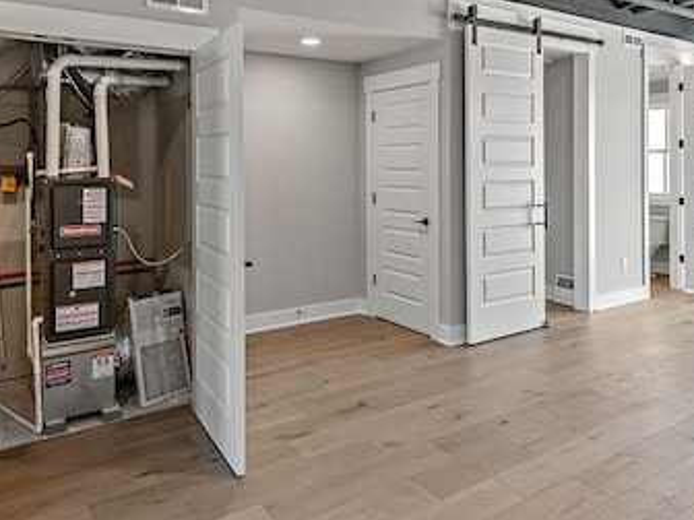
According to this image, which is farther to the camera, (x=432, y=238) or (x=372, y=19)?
(x=432, y=238)

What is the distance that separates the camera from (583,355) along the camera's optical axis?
15.2ft

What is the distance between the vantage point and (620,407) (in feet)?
12.0

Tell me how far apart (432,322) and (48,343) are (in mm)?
2931

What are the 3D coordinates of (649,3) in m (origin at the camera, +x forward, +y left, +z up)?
(5.16, -2.61, 2.26)

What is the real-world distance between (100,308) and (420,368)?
2.19 m

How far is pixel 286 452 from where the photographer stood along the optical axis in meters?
2.99

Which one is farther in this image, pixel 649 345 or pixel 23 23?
pixel 649 345

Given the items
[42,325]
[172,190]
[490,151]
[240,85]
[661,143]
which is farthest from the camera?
[661,143]

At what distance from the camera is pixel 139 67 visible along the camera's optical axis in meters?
3.36

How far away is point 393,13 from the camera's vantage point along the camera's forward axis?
414cm

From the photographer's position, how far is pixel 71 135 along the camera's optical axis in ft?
11.0

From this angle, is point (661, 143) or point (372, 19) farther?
point (661, 143)

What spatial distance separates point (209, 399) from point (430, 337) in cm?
235

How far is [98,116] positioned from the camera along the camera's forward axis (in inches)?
132

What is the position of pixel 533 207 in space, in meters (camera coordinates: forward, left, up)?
(5.15, -1.57, 0.47)

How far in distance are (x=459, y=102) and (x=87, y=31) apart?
9.47ft

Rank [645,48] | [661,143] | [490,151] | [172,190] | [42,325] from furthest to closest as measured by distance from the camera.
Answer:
1. [661,143]
2. [645,48]
3. [490,151]
4. [172,190]
5. [42,325]

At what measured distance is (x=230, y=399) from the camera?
2741 mm

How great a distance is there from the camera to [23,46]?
350 centimetres

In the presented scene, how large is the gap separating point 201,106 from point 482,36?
2.69 m

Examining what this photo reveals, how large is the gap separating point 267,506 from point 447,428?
3.88ft

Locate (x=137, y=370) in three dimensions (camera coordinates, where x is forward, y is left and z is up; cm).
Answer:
(347, 126, -65)
